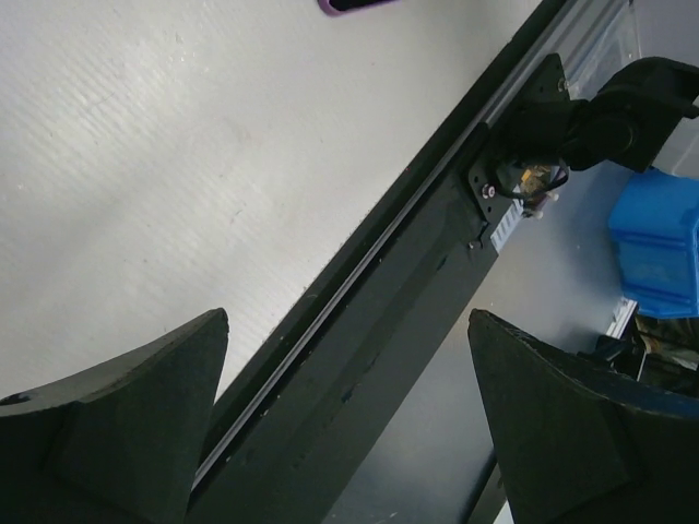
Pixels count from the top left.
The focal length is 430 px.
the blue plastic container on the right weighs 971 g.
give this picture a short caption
gripper over the edge of a pale table
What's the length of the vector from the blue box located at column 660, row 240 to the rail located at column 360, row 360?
roughly 50.3 centimetres
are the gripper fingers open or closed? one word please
open
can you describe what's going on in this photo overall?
it's a close-up view over the edge of a pale work surface, with two dark gripper fingers poking in from the bottom. a black rail runs diagonally along the edge with a black bracket fixed to it, and a blue plastic container sits off to the right. a bit of something with a purple edge just shows at the top.
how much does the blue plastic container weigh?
the blue plastic container weighs 971 g.
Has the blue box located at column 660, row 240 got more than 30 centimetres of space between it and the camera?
yes
